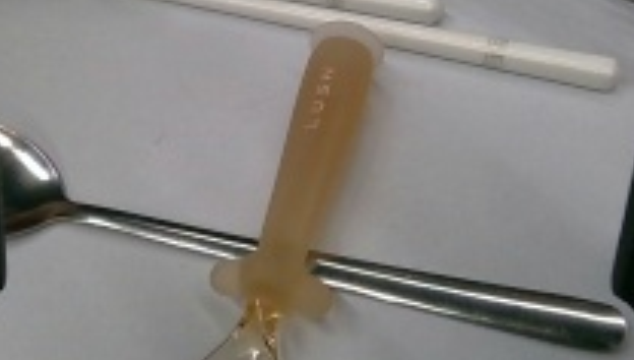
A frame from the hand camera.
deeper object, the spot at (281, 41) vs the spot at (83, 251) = The spot at (281, 41).
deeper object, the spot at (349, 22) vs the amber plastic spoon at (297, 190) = The spot at (349, 22).
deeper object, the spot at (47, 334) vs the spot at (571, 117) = The spot at (571, 117).
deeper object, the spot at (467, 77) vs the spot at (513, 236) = The spot at (467, 77).
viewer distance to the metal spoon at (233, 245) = 16.2 cm.
